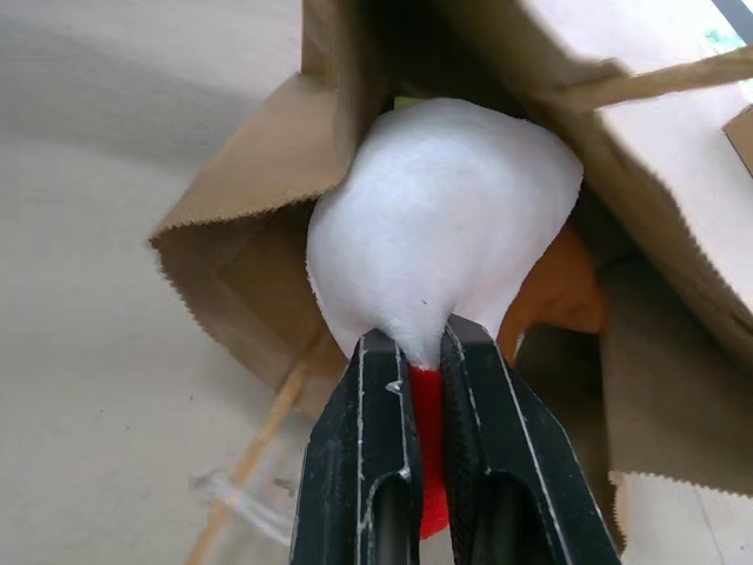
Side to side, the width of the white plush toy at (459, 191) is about 4.6cm.
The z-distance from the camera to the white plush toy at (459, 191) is 9.2cm.
